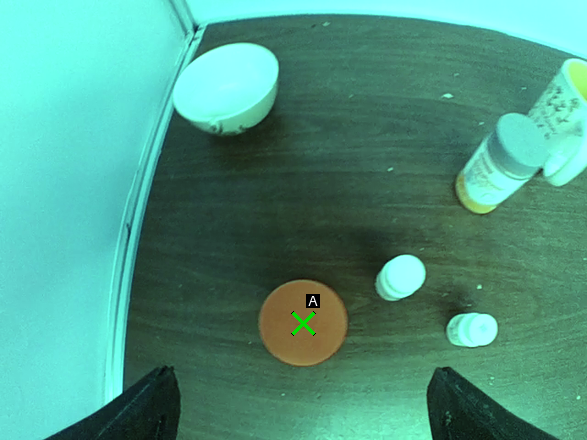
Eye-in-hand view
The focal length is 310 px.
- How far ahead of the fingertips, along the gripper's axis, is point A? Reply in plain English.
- 0.075m forward.
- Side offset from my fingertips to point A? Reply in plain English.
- My estimate is 0.001m left.
